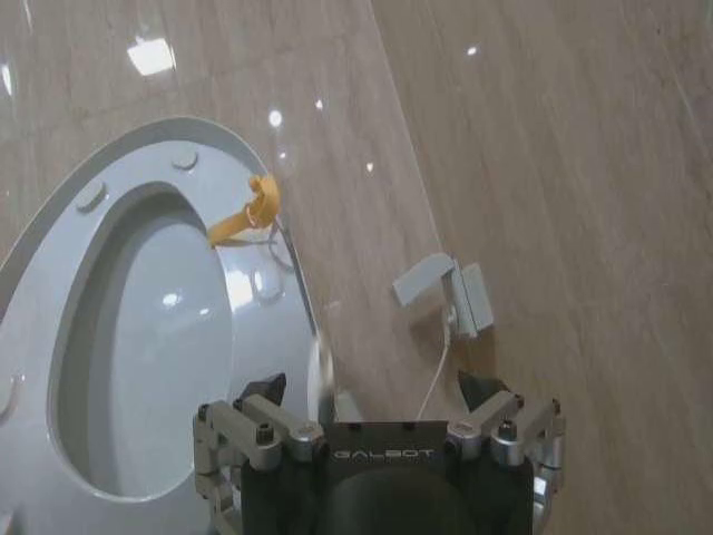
Prompt: How far away does the spot at pixel column 419, row 251 sit from the point where this was shot in mm?
Response: Around 795 mm.

Prompt: Find out if the spot at pixel column 213, row 305 is farther than 200 mm from the camera
Answer yes or no.
Response: yes

Prompt: Which is closer: the spot at pixel column 220, row 52, the spot at pixel column 145, row 206?
Response: The spot at pixel column 145, row 206 is nearer the lens.

Prompt: which one closer to camera, the spot at pixel column 343, row 120 or the spot at pixel column 125, row 272?
Response: The spot at pixel column 125, row 272 is in front.

